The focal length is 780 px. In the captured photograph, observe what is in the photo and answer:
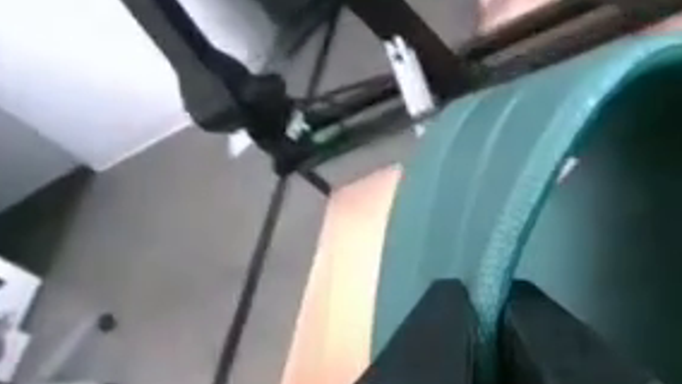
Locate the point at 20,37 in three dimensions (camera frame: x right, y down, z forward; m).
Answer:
(-1.365, -0.667, 3.460)

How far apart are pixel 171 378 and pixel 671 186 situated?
103.46 inches

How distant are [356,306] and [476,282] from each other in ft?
1.360

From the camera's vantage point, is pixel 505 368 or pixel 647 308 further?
pixel 647 308

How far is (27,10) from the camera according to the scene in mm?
3365

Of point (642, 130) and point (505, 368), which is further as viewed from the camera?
point (642, 130)

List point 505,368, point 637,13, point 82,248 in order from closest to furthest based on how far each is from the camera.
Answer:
point 505,368 → point 637,13 → point 82,248

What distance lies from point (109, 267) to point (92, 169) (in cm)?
85.1

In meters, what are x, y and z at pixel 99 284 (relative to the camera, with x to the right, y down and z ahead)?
(-1.019, 0.395, 3.431)

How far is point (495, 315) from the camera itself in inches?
3.64

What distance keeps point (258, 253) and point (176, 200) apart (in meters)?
0.820

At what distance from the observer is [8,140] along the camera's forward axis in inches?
155.04

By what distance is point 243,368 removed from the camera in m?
2.385

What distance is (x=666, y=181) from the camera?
5.56 inches

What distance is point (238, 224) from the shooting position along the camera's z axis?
9.440 ft

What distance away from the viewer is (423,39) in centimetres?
76.8

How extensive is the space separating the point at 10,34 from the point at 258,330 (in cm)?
189.5

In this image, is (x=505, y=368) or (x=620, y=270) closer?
(x=505, y=368)

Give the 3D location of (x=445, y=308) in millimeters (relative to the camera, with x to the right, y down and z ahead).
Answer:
(13, 14, 93)

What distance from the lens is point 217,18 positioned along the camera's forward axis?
11.241 ft

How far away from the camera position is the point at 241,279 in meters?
2.651

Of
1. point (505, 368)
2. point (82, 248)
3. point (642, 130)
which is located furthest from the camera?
point (82, 248)

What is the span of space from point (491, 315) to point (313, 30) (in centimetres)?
340.3
